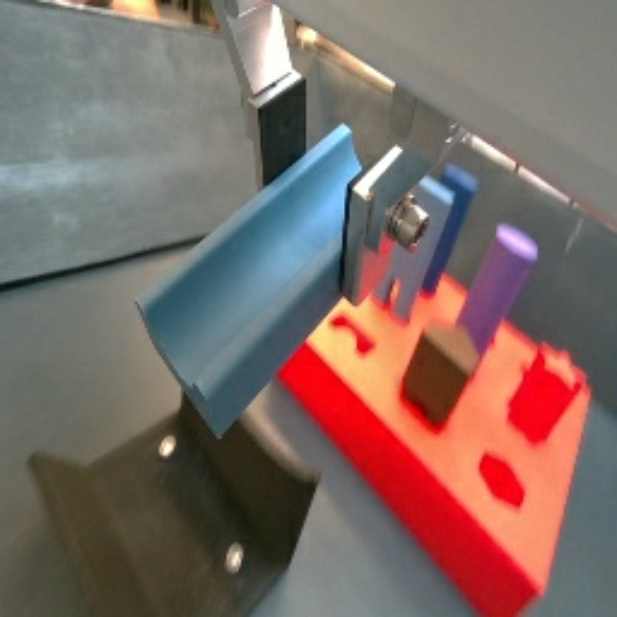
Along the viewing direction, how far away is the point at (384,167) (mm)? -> About 108 millimeters.
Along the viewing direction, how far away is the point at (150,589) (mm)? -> About 208 millimeters.
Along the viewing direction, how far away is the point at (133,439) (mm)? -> About 262 millimeters.
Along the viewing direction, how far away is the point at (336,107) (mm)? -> About 649 millimeters.
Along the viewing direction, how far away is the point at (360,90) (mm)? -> About 620 millimeters.
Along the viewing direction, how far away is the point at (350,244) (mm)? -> About 117 millimeters.
